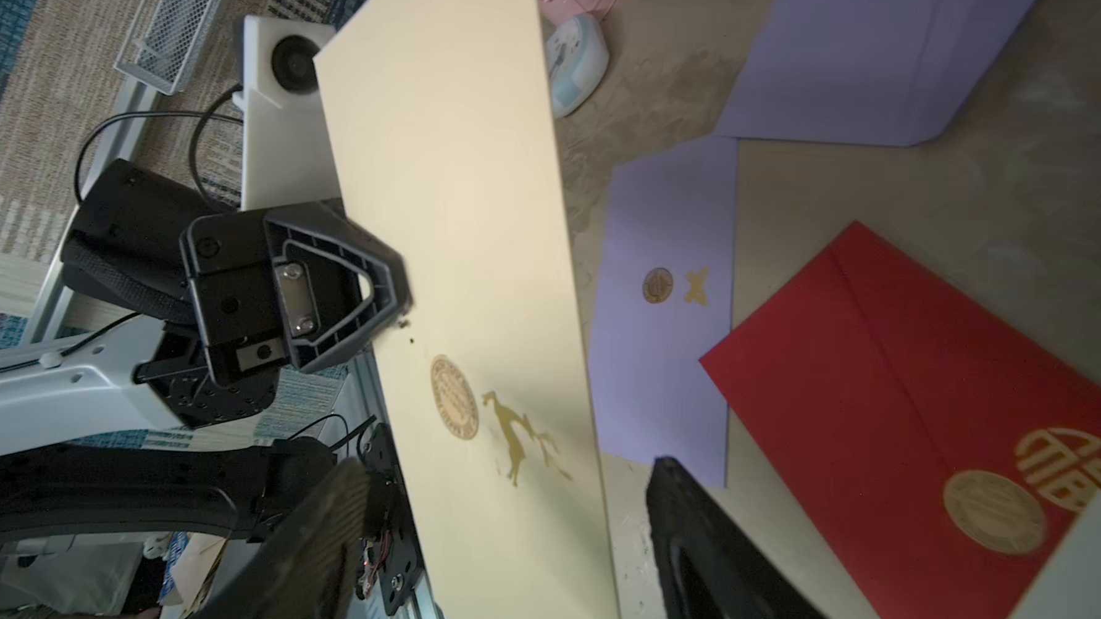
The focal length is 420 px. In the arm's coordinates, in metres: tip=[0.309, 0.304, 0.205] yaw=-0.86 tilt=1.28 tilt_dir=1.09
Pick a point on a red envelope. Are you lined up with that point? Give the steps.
Red envelope: pixel (927, 431)
Where the gripper would land if lowered straight down: (823, 538)
Gap right in the image ≈ 0.054 m
Gap up in the image ≈ 0.033 m
Image right, in the arm's axes = (cos(yaw), sin(yaw)) = (cos(-0.86), sin(-0.86)) = (0.652, -0.758)
Image up, in the arm's axes = (-sin(yaw), cos(yaw)) = (0.758, 0.652)
Move = gap right × image right + gap up × image up = 0.054 × (0.652, -0.758) + 0.033 × (0.758, 0.652) = (0.060, -0.019) m
Target = tip + move = (0.309, 0.304) + (0.060, -0.019) = (0.369, 0.285) m
Distance to move = √(0.060² + (-0.019)²) = 0.063 m
Lined up (within 0.02 m)? 0.063 ≥ 0.02, so no
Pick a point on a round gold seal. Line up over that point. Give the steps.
Round gold seal: pixel (449, 387)
Where the gripper would land if lowered straight down: (823, 538)
Gap right in the image ≈ -0.031 m
Gap up in the image ≈ 0.030 m
Image right, in the arm's axes = (cos(yaw), sin(yaw)) = (cos(-0.86), sin(-0.86)) = (0.652, -0.758)
Image up, in the arm's axes = (-sin(yaw), cos(yaw)) = (0.758, 0.652)
Move = gap right × image right + gap up × image up = -0.031 × (0.652, -0.758) + 0.030 × (0.758, 0.652) = (0.003, 0.043) m
Target = tip + move = (0.309, 0.304) + (0.003, 0.043) = (0.312, 0.347) m
Distance to move = √(0.003² + 0.043²) = 0.043 m
Lined up to begin with (within 0.02 m)? 0.043 ≥ 0.02, so no
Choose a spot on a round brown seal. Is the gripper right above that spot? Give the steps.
Round brown seal: pixel (659, 281)
Where the gripper would land if lowered straight down: (823, 538)
Gap right in the image ≈ -0.046 m
Gap up in the image ≈ 0.149 m
Image right, in the arm's axes = (cos(yaw), sin(yaw)) = (cos(-0.86), sin(-0.86)) = (0.652, -0.758)
Image up, in the arm's axes = (-sin(yaw), cos(yaw)) = (0.758, 0.652)
Move = gap right × image right + gap up × image up = -0.046 × (0.652, -0.758) + 0.149 × (0.758, 0.652) = (0.083, 0.132) m
Target = tip + move = (0.309, 0.304) + (0.083, 0.132) = (0.392, 0.436) m
Distance to move = √(0.083² + 0.132²) = 0.156 m
Lined up (within 0.02 m)? 0.156 ≥ 0.02, so no
